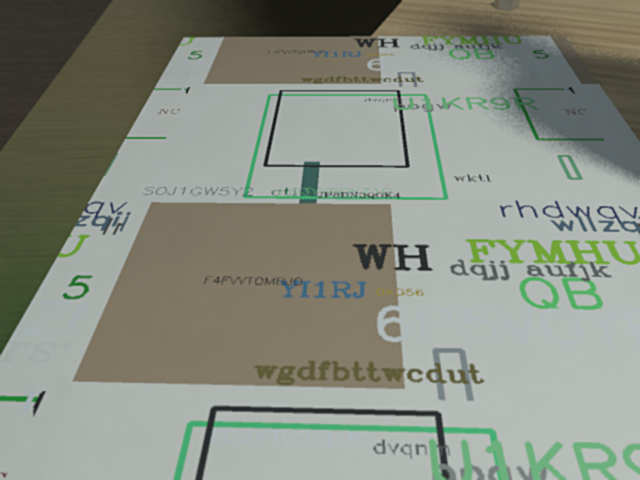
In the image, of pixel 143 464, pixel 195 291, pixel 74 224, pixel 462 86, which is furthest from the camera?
pixel 462 86

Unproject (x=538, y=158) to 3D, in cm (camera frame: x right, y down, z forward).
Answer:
(8.5, -3.2, 24.3)

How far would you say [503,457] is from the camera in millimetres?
142

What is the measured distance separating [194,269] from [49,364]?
0.050 m

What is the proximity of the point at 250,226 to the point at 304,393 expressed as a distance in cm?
7.3

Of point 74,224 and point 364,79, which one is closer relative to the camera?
point 74,224

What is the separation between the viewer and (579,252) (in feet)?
0.650

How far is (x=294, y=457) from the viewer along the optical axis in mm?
143

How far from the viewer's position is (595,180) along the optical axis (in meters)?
0.230

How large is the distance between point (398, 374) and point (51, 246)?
0.123 meters

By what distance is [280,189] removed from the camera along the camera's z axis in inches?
9.03

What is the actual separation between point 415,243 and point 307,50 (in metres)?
0.168

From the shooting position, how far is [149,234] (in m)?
0.210

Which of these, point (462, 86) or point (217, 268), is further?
point (462, 86)

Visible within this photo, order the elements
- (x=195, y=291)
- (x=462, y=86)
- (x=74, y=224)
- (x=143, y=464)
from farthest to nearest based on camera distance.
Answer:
(x=462, y=86) → (x=74, y=224) → (x=195, y=291) → (x=143, y=464)

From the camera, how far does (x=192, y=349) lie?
17.0 cm

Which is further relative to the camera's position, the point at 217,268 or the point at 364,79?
the point at 364,79

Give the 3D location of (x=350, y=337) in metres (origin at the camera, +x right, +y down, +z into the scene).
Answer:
(0.008, 0.027, 0.172)

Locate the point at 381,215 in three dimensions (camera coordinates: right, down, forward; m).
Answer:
(0.021, -0.008, 0.216)

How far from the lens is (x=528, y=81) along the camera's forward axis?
29.7 cm

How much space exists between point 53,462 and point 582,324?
0.140 m

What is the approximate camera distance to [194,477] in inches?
5.51
